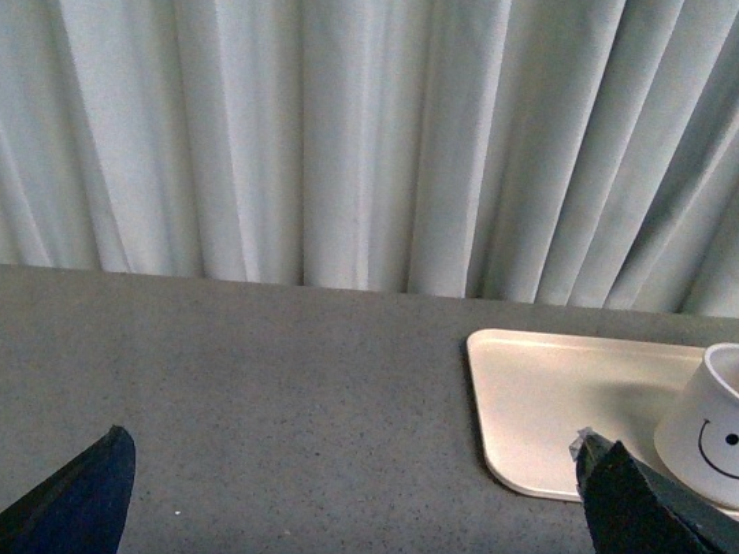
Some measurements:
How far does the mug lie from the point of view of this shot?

382 mm.

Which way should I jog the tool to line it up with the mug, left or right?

Right.

